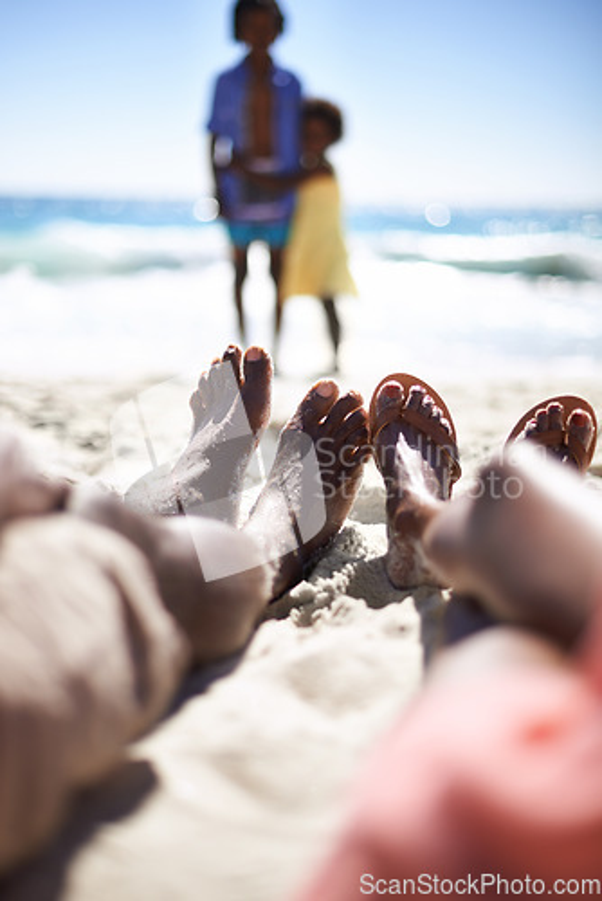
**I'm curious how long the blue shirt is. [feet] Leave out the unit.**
1.8

